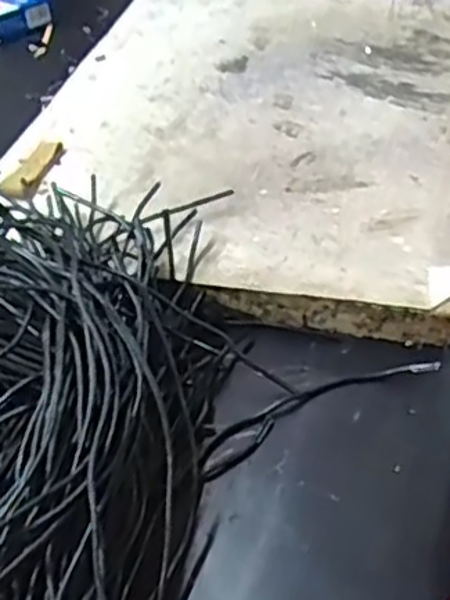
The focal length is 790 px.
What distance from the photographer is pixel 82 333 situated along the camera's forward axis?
1.117ft

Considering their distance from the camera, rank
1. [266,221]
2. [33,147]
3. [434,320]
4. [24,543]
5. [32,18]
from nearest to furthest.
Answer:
[24,543]
[434,320]
[266,221]
[33,147]
[32,18]

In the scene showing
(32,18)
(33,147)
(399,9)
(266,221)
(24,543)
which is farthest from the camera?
(32,18)

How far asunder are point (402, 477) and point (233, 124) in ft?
0.94

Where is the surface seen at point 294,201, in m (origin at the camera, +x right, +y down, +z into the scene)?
(0.041, -0.058, 0.472)

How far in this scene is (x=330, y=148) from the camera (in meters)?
0.51

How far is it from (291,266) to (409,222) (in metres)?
0.08

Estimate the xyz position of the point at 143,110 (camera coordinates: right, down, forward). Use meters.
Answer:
(-0.057, -0.131, 0.564)

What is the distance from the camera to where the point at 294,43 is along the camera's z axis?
632mm

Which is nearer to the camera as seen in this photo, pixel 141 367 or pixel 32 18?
pixel 141 367

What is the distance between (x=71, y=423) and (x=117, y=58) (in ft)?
1.26

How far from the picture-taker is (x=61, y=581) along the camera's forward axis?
0.943ft

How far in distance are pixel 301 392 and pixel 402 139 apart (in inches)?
8.27

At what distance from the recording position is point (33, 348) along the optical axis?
0.35 metres

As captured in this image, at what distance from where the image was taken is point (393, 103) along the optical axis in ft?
1.82

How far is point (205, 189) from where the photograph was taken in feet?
1.60

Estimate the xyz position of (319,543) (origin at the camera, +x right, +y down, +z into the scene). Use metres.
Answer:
(0.040, 0.103, 0.326)

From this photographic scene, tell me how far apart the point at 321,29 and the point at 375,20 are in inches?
1.76

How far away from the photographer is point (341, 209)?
1.512 ft

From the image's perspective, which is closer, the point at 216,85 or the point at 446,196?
the point at 446,196

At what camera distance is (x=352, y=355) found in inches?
15.87

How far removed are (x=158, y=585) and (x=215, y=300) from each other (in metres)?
0.17

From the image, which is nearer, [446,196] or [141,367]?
[141,367]
